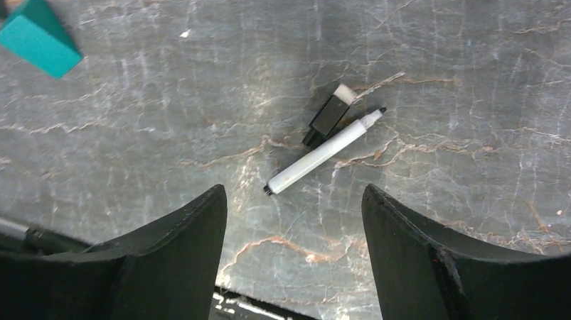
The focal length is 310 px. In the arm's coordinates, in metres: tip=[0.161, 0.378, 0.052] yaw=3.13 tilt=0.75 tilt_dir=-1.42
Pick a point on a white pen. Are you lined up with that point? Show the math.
White pen: at (353, 132)
Going straight down, the gripper lands at: (303, 175)
Offset right in the picture ≈ 0.029 m
Offset up in the picture ≈ 0.026 m
Picture right, in the arm's axes = (cos(yaw), sin(yaw)) = (cos(3.13), sin(3.13)) = (-1.000, 0.012)
Picture up, in the arm's axes = (-sin(yaw), cos(yaw)) = (-0.012, -1.000)
Move = offset right * picture right + offset up * picture up = 0.029 * (-1.000, 0.012) + 0.026 * (-0.012, -1.000) = (-0.029, -0.026) m
New position = tip + move = (0.161, 0.378) + (-0.029, -0.026) = (0.132, 0.352) m
Distance to move = sqrt((-0.029)^2 + (-0.026)^2) = 0.039 m
Lined up (within 0.02 m)? 0.039 >= 0.02, so no
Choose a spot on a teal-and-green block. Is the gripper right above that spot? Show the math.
Teal-and-green block: at (32, 34)
Going straight down, the gripper lands at: (303, 175)
Offset right in the picture ≈ -0.159 m
Offset up in the picture ≈ 0.083 m
Picture right, in the arm's axes = (cos(yaw), sin(yaw)) = (cos(3.13), sin(3.13)) = (-1.000, 0.012)
Picture up, in the arm's axes = (-sin(yaw), cos(yaw)) = (-0.012, -1.000)
Move = offset right * picture right + offset up * picture up = -0.159 * (-1.000, 0.012) + 0.083 * (-0.012, -1.000) = (0.158, -0.085) m
New position = tip + move = (0.161, 0.378) + (0.158, -0.085) = (0.319, 0.293) m
Distance to move = sqrt(0.158^2 + (-0.085)^2) = 0.179 m
Lined up (within 0.02 m)? 0.179 >= 0.02, so no
